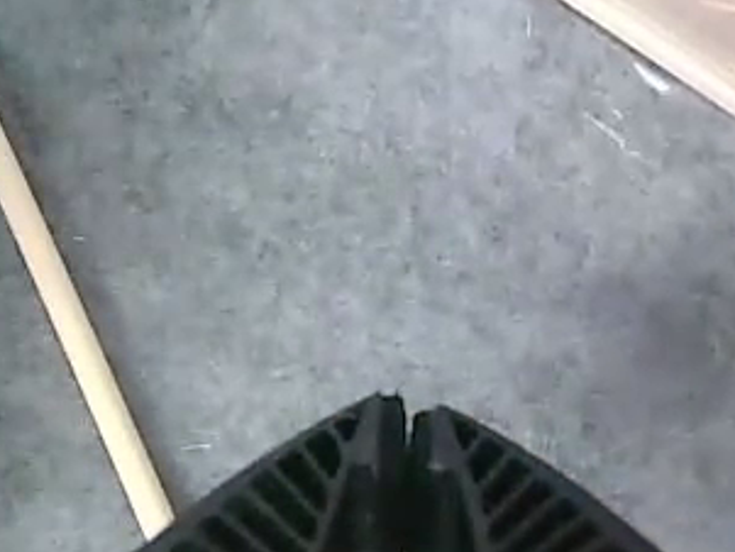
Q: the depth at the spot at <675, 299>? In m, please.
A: 0.183 metres
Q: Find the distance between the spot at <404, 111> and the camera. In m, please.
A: 0.195 metres
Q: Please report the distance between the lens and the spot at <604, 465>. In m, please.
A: 0.182 metres
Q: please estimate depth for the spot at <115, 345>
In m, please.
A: 0.198 metres
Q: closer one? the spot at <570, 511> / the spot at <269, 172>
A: The spot at <570, 511>
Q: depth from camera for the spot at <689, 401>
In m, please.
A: 0.181 metres
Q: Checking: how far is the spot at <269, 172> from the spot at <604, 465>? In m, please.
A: 0.077 metres
